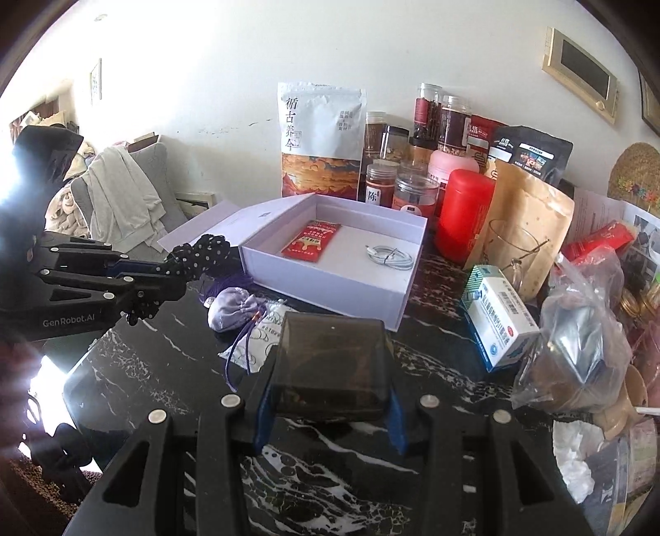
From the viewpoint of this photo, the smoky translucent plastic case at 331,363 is 0.09 m away.
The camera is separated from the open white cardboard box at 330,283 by 0.29 m.
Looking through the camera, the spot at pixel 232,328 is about 0.28 m away.
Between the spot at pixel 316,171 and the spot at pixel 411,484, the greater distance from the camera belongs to the spot at pixel 316,171.
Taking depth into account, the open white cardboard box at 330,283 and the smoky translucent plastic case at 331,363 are 0.21 m apart.
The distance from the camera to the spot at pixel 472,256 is 0.36 m.
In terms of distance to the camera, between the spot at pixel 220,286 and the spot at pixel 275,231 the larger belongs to the spot at pixel 275,231.
